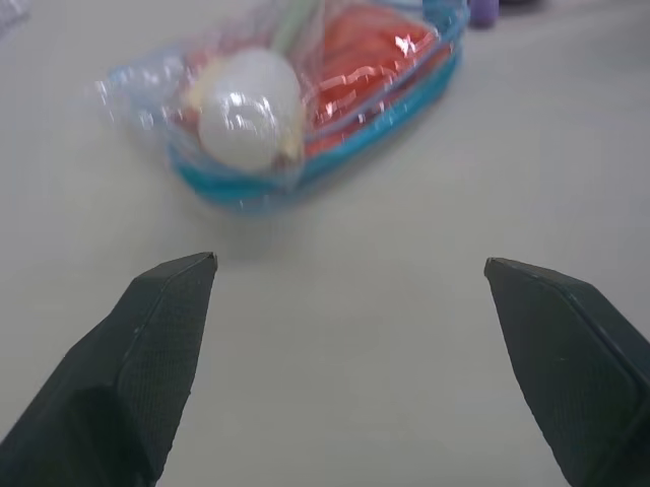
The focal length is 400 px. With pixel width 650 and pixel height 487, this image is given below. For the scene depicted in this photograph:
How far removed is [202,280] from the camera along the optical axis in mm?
91

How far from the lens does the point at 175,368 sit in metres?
0.072

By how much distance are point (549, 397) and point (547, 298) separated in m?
0.018

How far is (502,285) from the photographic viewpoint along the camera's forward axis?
0.093m

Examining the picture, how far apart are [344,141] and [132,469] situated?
190 mm

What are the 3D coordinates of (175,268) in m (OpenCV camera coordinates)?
(-0.031, 0.005, 0.080)

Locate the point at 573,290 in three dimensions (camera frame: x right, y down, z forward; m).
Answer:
(0.044, 0.008, 0.070)

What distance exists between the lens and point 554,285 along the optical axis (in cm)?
7.3

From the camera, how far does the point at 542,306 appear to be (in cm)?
7.5

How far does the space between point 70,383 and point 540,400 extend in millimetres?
80

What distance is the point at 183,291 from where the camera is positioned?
7.8 cm

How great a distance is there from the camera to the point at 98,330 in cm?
6.2

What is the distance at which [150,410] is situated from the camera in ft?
0.206

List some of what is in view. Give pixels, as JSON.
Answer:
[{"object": "pouch", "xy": [244, 187]}]

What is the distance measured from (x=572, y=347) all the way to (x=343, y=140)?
0.175 metres
